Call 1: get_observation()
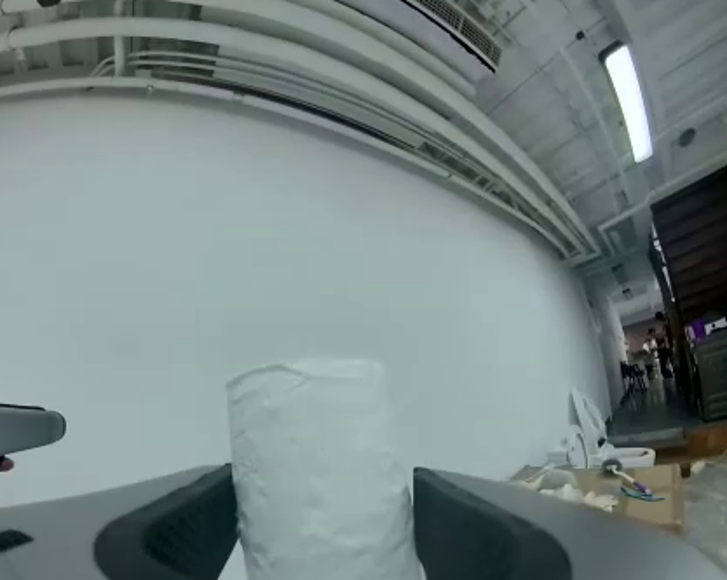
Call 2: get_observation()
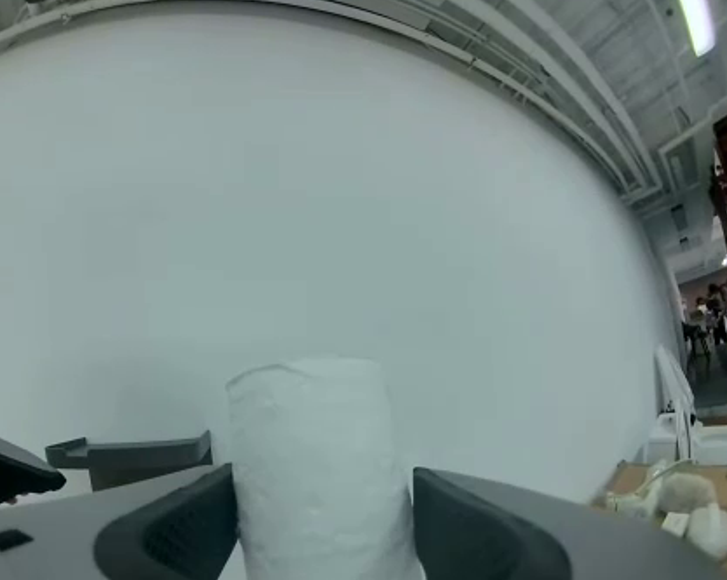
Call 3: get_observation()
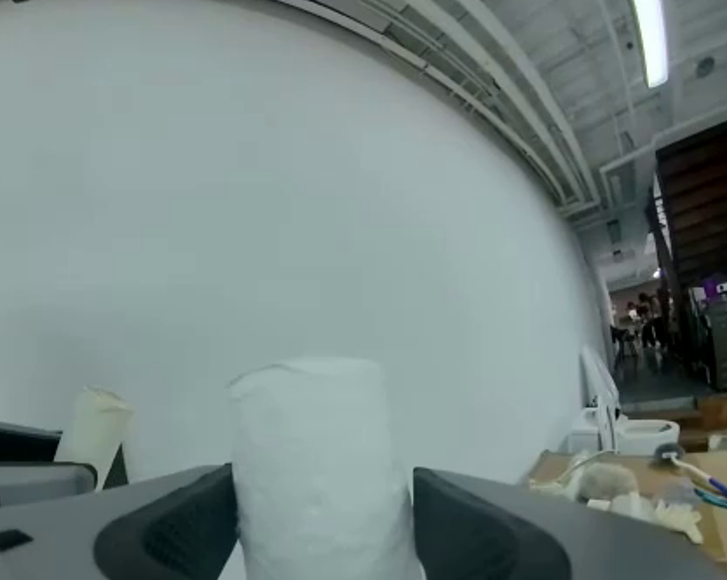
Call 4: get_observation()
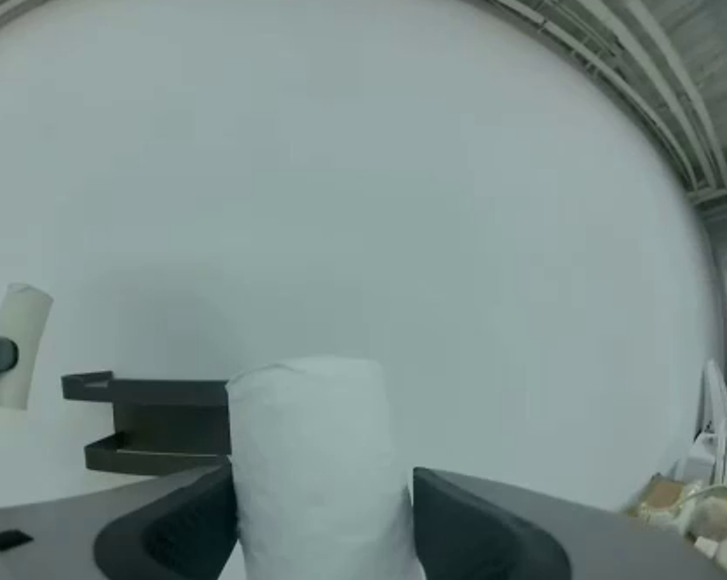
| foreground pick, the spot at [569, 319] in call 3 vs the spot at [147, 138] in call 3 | The spot at [147, 138] in call 3. |
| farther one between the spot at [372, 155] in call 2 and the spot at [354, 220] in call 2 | The spot at [372, 155] in call 2. |
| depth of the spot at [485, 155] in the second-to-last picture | 5 feet. |
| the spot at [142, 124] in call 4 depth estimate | 1 foot. |
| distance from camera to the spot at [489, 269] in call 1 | 6 feet. |
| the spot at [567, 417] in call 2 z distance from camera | 2 feet. |
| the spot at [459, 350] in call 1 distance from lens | 4 feet. |
